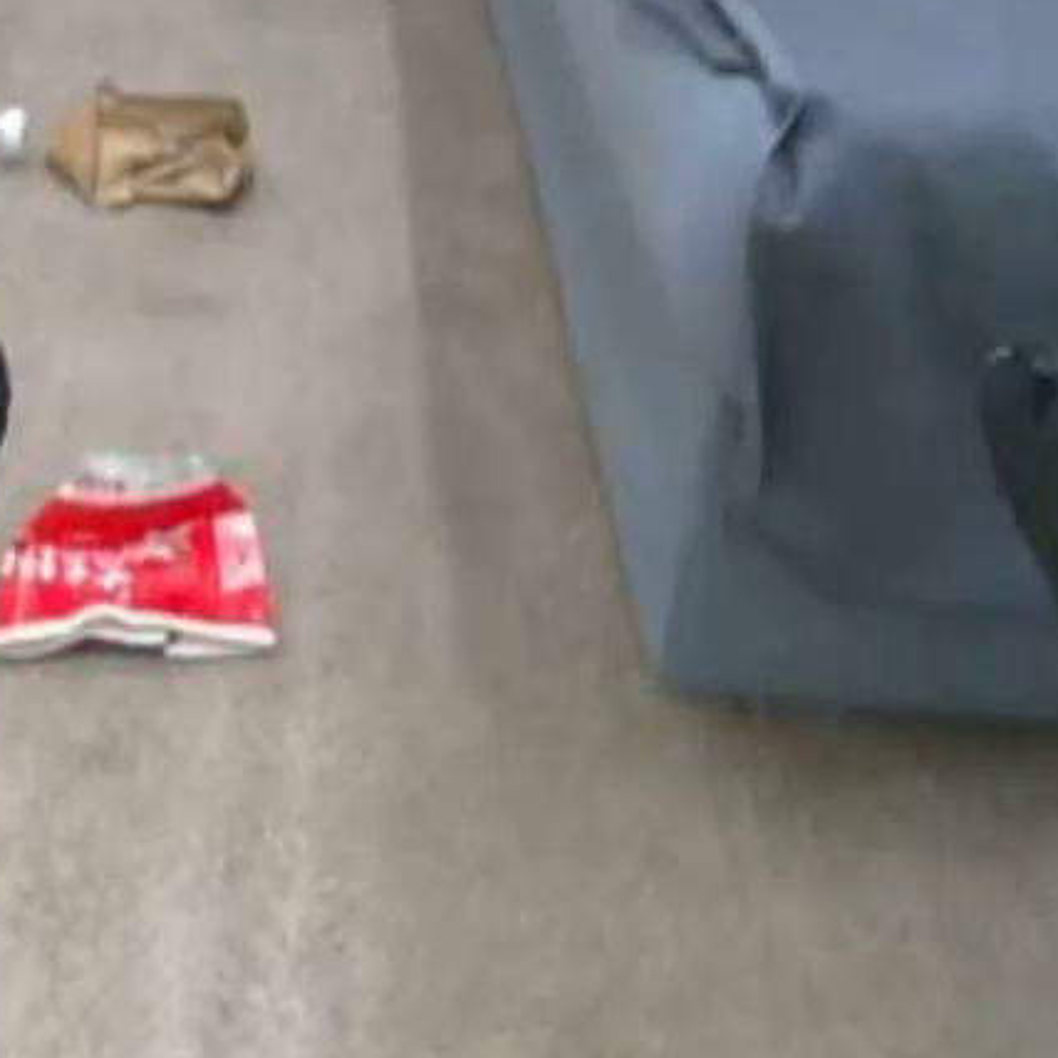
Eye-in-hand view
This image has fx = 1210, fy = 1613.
### Tell me how long the red wrapper at (135, 568) is, end to end. Report lengths in mm. Number only.
156

